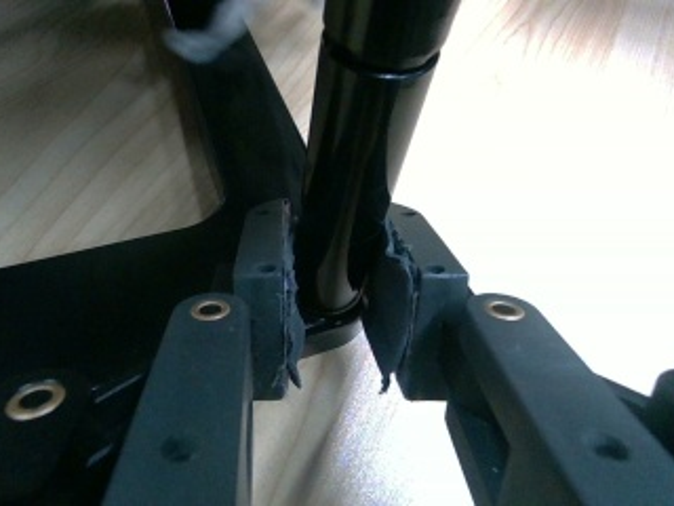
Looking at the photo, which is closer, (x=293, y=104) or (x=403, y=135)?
(x=403, y=135)

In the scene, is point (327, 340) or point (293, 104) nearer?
point (327, 340)

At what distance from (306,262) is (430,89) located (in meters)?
0.121

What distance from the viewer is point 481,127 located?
176mm

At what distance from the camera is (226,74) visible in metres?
0.163

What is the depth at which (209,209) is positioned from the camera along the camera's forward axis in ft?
0.433

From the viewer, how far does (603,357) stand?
13.0cm

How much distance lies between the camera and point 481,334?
0.235 ft

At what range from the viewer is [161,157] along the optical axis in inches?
5.78

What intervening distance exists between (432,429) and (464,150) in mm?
99

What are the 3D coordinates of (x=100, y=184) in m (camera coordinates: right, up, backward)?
(-0.075, 0.022, -0.137)

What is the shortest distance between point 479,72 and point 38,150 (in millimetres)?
171

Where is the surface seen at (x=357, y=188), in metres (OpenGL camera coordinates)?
(0.003, 0.011, -0.078)

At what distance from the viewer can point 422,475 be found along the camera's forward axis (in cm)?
10.5

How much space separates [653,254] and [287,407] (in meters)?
0.126

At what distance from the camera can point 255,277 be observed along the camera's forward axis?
0.078m

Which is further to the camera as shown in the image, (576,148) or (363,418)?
(576,148)

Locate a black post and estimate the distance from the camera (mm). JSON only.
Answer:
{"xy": [348, 180], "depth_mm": 77}
